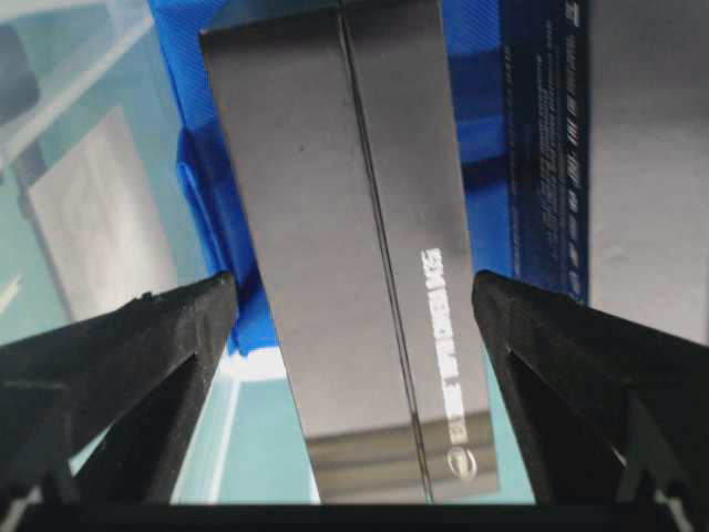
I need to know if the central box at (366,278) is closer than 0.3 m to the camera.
yes
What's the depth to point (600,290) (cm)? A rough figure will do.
Maybe 18 cm.
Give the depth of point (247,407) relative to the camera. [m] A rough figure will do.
Roughly 0.26 m.
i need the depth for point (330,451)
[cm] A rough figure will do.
Its depth is about 20 cm.
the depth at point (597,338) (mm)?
The depth is 111 mm.
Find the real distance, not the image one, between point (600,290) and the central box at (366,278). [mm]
Best guess: 59 mm.
